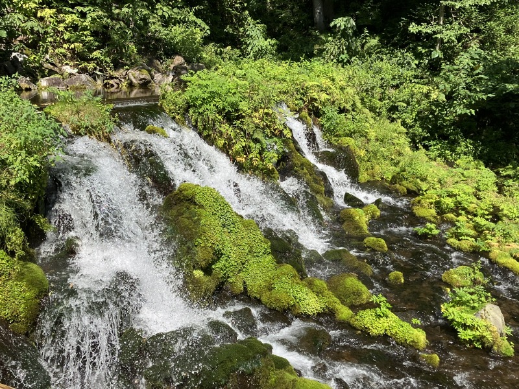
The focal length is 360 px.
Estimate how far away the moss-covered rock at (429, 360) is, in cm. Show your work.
Opposite edges: (420, 359), (439, 359)
True span ≈ 34.4 cm
Apparent span = 439 − 420 = 19 px
Distance = focal length × true span / apparent span = 360 × 34.4 / 19 = 651.8 cm
